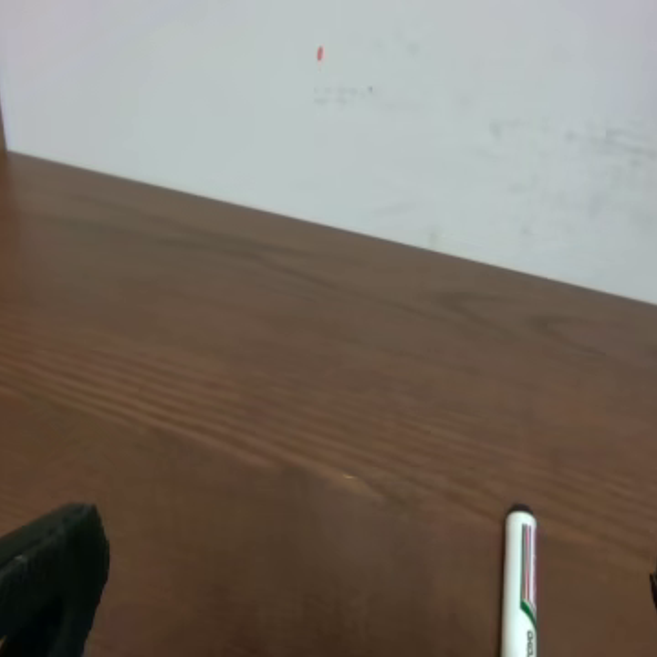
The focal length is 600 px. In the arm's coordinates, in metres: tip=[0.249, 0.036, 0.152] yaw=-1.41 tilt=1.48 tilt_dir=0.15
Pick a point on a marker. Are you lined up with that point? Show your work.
Marker: pixel (521, 628)
Where the gripper would land if lowered vertically: below the picture
Gap right in the picture ≈ 0.089 m
Gap up in the picture ≈ 0.088 m
Picture right, in the arm's axes = (cos(yaw), sin(yaw)) = (cos(-1.41), sin(-1.41)) = (0.160, -0.987)
Picture up, in the arm's axes = (-sin(yaw), cos(yaw)) = (0.987, 0.160)
Move = gap right * picture right + gap up * picture up = 0.089 * (0.160, -0.987) + 0.088 * (0.987, 0.160) = (0.101, -0.074) m
New position = tip + move = (0.249, 0.036) + (0.101, -0.074) = (0.350, -0.038) m
Length of the move = sqrt(0.101^2 + (-0.074)^2) = 0.125 m
Lined up (within 0.02 m)? 0.125 >= 0.02, so no
